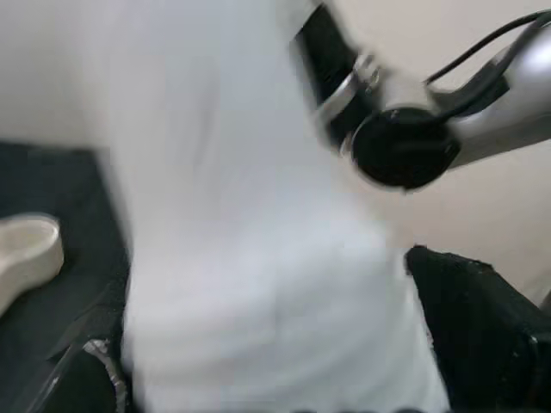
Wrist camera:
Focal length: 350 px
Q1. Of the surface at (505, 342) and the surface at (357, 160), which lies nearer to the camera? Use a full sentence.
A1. Depth-wise, of the surface at (505, 342) and the surface at (357, 160), the nearer is the surface at (505, 342).

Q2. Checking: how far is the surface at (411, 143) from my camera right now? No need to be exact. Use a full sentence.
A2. From the lens, the surface at (411, 143) is about 9in away.

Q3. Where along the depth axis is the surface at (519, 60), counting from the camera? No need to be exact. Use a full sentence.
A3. The depth of the surface at (519, 60) is 8in.

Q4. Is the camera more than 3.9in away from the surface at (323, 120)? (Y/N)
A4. Y.

